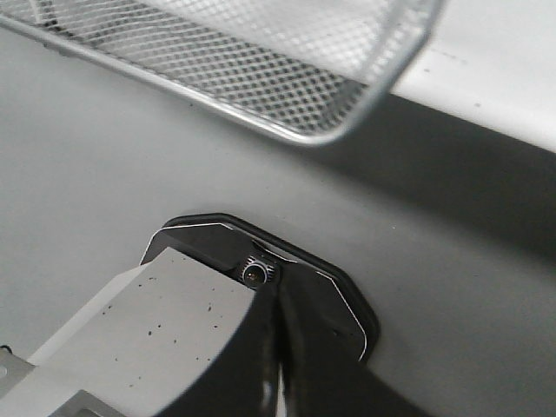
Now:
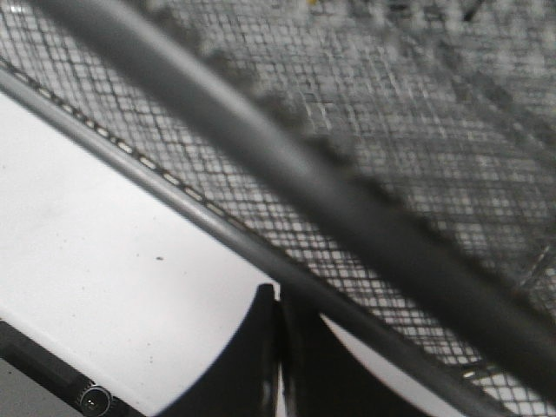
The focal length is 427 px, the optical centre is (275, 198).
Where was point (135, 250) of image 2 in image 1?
out of view
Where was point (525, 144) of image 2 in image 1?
out of view
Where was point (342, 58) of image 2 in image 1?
out of view
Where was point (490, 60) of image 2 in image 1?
out of view
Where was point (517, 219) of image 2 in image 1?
out of view
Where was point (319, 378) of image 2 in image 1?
on the gripper
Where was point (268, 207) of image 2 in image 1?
out of view
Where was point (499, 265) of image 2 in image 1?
out of view
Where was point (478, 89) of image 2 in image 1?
out of view
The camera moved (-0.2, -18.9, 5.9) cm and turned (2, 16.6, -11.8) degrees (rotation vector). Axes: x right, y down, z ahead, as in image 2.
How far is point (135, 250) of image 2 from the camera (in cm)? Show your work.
Match in image 1: out of view, so can't triangulate
Estimated depth ≈ 19.8 cm
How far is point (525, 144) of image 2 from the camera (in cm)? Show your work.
Match in image 1: out of view, so can't triangulate
Estimated depth ≈ 20.6 cm
